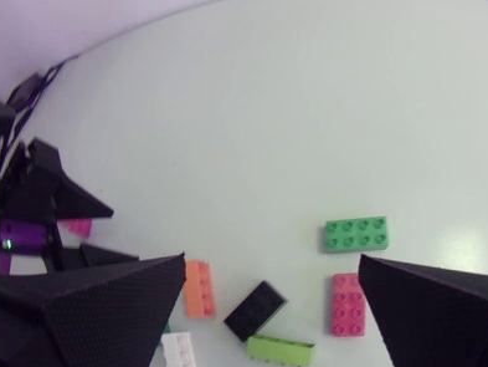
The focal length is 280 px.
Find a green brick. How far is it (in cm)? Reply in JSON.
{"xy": [358, 234], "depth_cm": 27.1}
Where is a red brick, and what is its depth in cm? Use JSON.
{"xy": [348, 305], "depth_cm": 24.6}
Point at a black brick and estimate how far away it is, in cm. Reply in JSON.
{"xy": [260, 309], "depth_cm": 26.4}
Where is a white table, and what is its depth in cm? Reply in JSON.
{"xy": [411, 92], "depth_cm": 34.1}
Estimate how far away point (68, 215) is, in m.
0.252
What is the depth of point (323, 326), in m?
0.261
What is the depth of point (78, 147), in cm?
47.5
